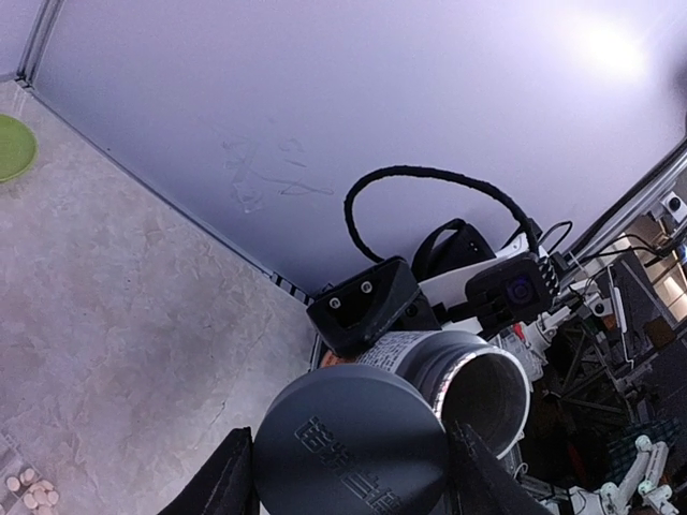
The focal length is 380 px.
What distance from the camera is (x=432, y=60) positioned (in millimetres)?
480

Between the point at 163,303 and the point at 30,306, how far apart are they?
0.547ft

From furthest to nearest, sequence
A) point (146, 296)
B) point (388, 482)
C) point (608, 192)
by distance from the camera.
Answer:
point (608, 192)
point (146, 296)
point (388, 482)

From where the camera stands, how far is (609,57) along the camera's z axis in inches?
17.10

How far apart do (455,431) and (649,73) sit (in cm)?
68.9

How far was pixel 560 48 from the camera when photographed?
1.451 feet

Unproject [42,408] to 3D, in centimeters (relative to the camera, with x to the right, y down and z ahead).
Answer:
(-27.1, 13.5, 24.6)

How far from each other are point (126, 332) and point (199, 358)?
91mm

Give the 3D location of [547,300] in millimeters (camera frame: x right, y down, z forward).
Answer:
(115, 24, 193)

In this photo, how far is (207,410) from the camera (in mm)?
374

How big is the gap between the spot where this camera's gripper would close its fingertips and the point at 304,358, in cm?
45.0

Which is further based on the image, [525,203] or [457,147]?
[525,203]

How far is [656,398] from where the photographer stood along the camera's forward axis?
2302 millimetres

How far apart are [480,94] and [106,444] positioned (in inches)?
24.74

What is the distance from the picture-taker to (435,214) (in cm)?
60.7

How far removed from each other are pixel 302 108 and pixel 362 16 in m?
0.164

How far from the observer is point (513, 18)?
1.409ft

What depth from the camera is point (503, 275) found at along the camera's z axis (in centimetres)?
20.2

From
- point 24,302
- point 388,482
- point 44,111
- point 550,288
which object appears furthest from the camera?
point 44,111

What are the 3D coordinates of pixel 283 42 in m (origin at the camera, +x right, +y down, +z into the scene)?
(-0.087, -0.310, 0.480)

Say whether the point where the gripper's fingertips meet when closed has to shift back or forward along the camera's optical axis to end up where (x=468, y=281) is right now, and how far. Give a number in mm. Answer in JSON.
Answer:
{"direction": "forward", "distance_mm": 125}

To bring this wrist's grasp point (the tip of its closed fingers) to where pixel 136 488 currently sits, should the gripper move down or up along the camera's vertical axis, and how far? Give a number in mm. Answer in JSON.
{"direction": "down", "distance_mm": 157}

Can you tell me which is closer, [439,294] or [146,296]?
[439,294]

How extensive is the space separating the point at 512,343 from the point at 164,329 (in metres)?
0.752

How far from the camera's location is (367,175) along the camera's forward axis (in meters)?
0.525

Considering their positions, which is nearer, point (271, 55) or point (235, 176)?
point (271, 55)

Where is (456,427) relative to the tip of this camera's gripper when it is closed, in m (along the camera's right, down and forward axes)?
(0.028, -0.007, -0.006)
